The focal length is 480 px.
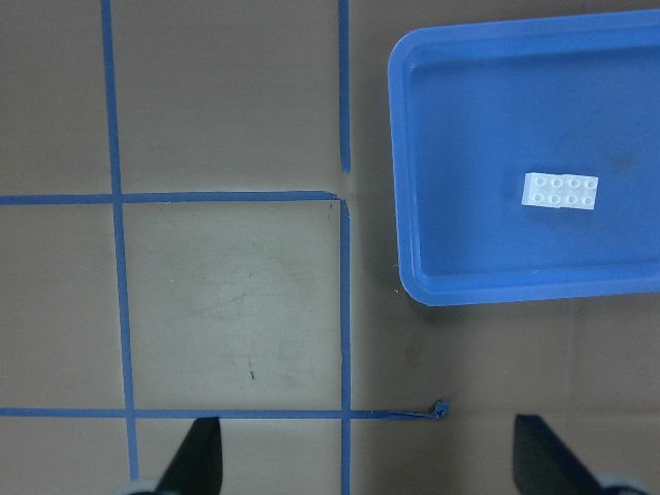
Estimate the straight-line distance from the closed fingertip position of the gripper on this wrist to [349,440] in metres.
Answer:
0.40

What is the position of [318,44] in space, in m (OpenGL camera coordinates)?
(-0.014, 0.204, -0.476)

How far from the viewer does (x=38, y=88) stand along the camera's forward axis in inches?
19.30

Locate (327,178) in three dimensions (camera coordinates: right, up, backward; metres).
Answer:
(-0.005, 0.073, -0.492)

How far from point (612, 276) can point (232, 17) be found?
1.508 feet

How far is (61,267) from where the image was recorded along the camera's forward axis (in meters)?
0.51

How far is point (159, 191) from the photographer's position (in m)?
0.50

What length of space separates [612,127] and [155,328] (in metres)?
0.52

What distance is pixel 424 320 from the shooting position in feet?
1.66

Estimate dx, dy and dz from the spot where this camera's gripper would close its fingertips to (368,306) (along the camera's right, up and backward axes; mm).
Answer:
(26, -3, -347)

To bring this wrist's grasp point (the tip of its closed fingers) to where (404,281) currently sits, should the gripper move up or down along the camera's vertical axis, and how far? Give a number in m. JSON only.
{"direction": "up", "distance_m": 0.026}

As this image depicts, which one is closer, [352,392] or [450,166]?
[450,166]

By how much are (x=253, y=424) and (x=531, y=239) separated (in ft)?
1.17

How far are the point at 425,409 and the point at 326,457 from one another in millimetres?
122

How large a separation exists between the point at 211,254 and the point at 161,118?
0.487 ft

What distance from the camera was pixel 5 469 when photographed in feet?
1.78

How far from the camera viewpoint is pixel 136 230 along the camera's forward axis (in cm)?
50.5

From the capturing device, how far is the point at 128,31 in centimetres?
48.1

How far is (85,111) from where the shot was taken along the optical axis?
492 mm

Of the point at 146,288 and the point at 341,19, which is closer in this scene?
the point at 341,19

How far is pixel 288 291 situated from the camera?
508 mm

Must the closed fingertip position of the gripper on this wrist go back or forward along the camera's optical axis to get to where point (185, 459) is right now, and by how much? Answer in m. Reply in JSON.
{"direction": "back", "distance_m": 0.041}

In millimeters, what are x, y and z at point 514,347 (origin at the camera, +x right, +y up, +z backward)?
(192, -103, -507)

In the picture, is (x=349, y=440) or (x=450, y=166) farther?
(x=349, y=440)

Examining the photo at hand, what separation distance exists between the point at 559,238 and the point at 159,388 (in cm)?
45.5
